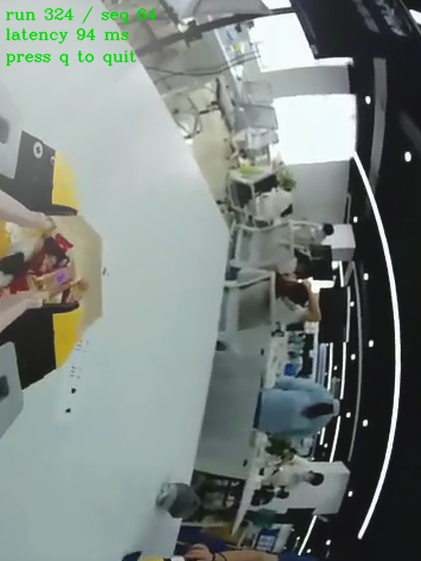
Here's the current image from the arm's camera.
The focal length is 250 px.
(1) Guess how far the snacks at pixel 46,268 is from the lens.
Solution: 0.246 m
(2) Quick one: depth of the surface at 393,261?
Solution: 3.314 m
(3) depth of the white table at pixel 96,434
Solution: 0.338 m
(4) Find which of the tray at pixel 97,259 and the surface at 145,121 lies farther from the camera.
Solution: the surface at 145,121
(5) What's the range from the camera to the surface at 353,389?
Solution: 5.053 m
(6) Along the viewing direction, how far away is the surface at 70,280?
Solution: 0.272 m
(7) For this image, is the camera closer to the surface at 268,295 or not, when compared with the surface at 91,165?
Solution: no
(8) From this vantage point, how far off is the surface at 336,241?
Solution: 5.585 m
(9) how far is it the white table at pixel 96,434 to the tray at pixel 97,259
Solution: 0.299 m
